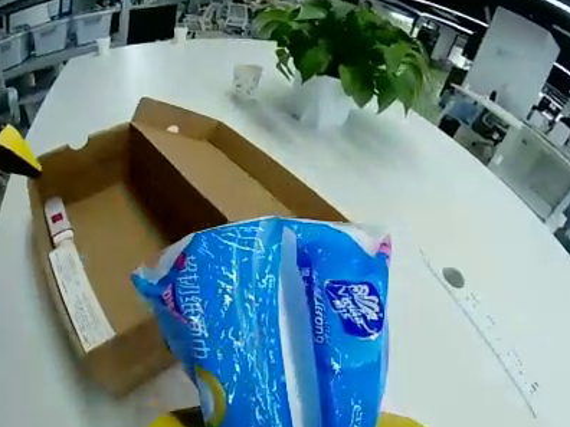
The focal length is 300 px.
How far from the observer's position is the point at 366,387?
0.235 feet

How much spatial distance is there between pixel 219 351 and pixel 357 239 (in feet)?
0.185

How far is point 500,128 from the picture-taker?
3383 mm

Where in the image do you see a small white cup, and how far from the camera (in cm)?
(246, 79), 69.1 cm

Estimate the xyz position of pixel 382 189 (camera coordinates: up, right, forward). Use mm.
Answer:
(47, 172, 527)

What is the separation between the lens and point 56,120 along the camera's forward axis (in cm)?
54.4

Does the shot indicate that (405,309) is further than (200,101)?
No

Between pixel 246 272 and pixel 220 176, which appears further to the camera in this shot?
pixel 220 176

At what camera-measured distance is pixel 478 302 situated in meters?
0.365

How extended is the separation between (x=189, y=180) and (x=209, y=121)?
0.220 m

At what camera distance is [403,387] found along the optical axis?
252mm

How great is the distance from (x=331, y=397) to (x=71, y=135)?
652mm

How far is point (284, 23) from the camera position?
54.7cm

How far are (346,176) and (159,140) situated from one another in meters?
0.316

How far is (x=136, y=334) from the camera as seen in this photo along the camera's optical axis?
6.56 inches

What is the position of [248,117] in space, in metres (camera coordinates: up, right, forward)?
(0.214, -0.079, 0.645)

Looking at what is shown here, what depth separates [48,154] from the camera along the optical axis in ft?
0.950

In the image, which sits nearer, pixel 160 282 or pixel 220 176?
pixel 160 282
